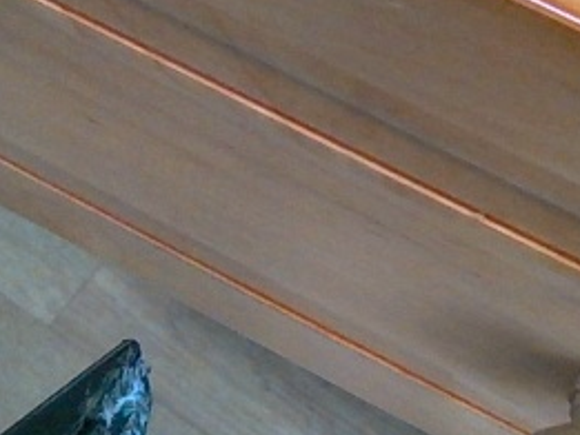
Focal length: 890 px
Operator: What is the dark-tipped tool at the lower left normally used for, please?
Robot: Gripping and picking up objects
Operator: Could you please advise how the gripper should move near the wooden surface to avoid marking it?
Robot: Slowly and gently, without scraping
Operator: How much further away from here is the spot at pixel column 156, row 149 than the spot at pixel column 578, row 72 in m?
Robot: Roughly 0.074 m.
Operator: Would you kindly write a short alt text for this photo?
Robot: A close-up, tilted view of brown wooden furniture with lighter orange edges above a wood-look floor.
